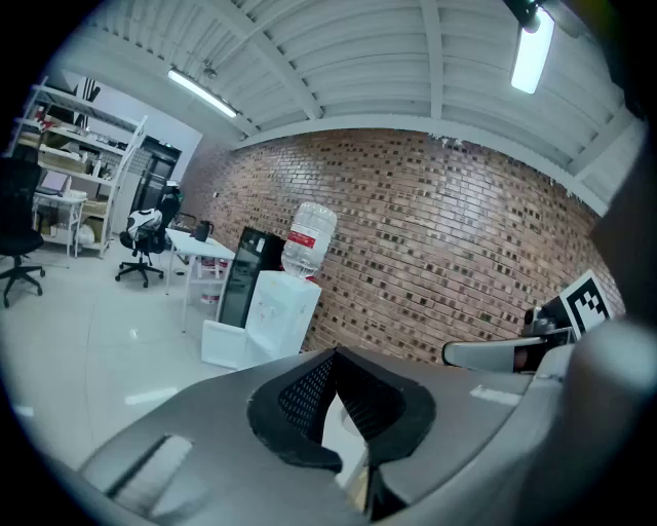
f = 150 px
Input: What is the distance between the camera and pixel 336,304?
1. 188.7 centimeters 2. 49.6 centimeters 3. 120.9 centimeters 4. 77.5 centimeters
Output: 3
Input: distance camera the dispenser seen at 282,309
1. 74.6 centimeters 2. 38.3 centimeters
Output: 1
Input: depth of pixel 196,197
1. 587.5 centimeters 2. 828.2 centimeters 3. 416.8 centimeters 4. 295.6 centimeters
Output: 4
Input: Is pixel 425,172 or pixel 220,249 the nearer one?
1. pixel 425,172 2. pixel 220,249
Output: 1
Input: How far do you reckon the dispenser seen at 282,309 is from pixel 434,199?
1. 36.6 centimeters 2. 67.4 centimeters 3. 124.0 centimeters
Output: 3
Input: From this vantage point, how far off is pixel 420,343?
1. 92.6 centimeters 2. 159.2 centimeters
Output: 1
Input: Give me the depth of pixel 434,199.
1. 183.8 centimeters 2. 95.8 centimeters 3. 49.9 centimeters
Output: 2
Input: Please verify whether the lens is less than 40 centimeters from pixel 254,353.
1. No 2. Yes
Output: 1
